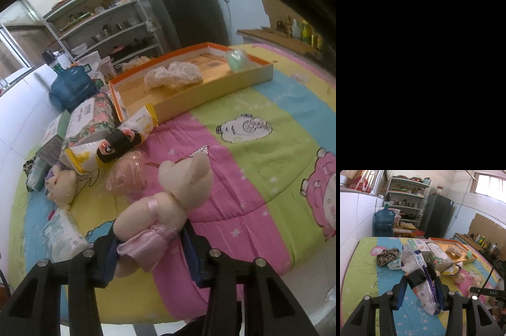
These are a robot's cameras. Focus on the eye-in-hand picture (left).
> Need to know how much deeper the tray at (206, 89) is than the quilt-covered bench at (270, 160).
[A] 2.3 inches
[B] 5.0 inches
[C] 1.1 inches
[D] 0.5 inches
A
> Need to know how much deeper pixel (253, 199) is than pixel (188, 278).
0.8 inches
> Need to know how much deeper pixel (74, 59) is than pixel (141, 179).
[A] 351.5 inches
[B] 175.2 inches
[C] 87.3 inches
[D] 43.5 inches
D
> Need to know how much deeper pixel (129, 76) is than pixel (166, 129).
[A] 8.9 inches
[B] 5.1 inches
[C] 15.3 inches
B
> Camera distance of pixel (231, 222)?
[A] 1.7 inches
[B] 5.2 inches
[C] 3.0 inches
B
